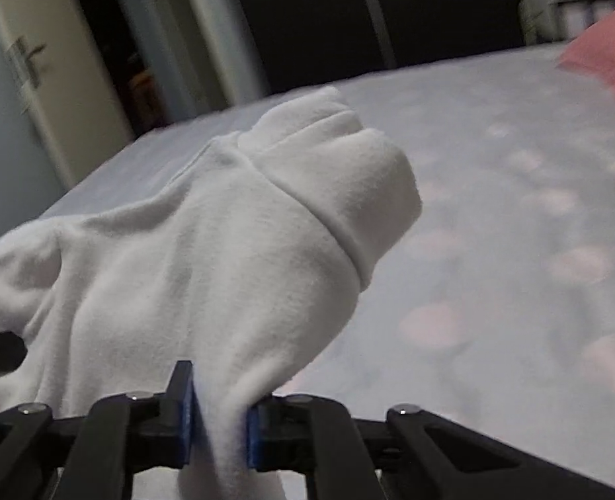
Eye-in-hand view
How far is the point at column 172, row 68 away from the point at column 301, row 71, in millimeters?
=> approximately 1887 millimeters
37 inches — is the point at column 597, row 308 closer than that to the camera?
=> yes
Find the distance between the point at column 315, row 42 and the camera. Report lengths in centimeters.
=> approximately 249.9 centimeters
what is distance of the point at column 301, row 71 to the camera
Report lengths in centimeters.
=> approximately 260.9 centimeters
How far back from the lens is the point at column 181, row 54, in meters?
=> approximately 3.996 meters
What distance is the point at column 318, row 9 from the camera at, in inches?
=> approximately 94.5 inches
